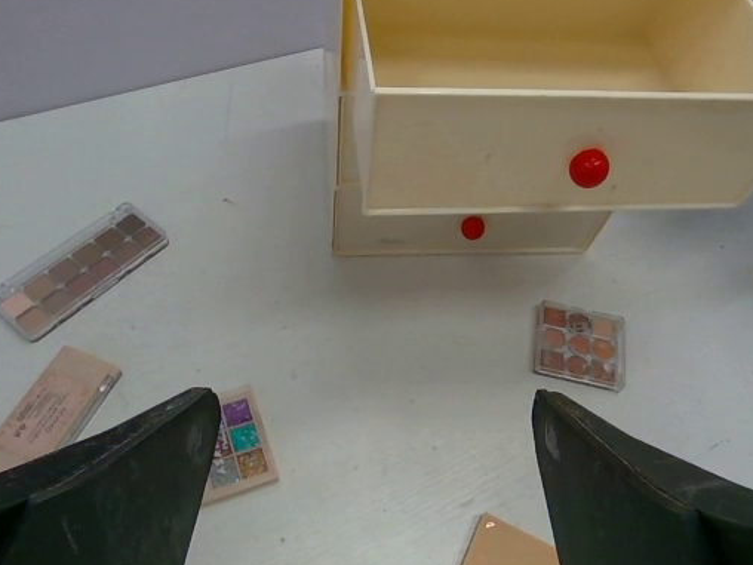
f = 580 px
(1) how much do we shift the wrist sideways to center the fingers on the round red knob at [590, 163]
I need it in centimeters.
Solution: Roughly 10.0 centimeters to the right for the round red knob at [590, 163].
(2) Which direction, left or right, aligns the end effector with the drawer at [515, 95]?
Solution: That's right.
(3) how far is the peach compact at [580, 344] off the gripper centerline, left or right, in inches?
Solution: For the peach compact at [580, 344]: 6.1 inches to the right.
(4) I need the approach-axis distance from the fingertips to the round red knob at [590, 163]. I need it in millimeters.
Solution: Roughly 164 millimeters ahead of the tips.
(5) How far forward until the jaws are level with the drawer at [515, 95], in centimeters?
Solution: Estimated 15.9 centimeters.
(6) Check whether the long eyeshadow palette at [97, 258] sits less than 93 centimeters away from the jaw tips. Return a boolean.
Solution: True
